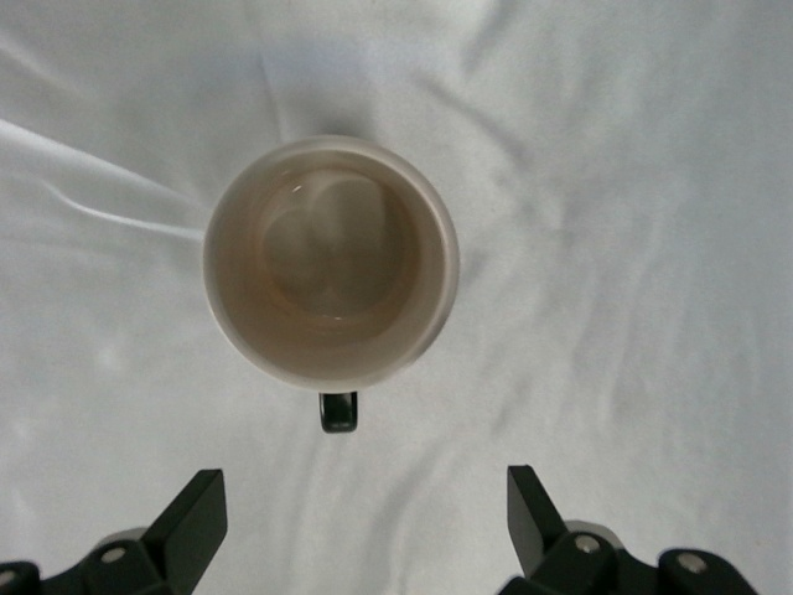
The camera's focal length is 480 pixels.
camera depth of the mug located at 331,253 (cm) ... 25
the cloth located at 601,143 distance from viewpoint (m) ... 0.26
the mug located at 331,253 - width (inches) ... 4
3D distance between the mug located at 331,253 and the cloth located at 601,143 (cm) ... 16
